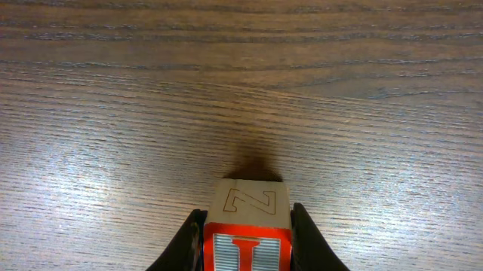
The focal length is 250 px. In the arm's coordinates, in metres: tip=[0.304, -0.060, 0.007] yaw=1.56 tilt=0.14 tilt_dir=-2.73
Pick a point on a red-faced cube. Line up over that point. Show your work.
Red-faced cube: at (247, 234)
Spot straight below the gripper: (239, 222)
Gap right in the image ≈ 0.003 m
Gap up in the image ≈ 0.008 m (measured in the arm's xy plane; from this camera angle, the point appears below the landing spot)
Image right, in the arm's axes = (cos(yaw), sin(yaw)) = (cos(1.56), sin(1.56)) = (0.011, 1.000)
Image up, in the arm's axes = (-sin(yaw), cos(yaw)) = (-1.000, 0.011)
Move = gap right × image right + gap up × image up = 0.003 × (0.011, 1.000) + 0.008 × (-1.000, 0.011) = (-0.008, 0.003) m
Target = tip + move = (0.304, -0.060) + (-0.008, 0.003) = (0.296, -0.057) m
Distance to move = √((-0.008)² + 0.003²) = 0.009 m
Already lined up (within 0.02 m)? 0.009 < 0.02, so yes
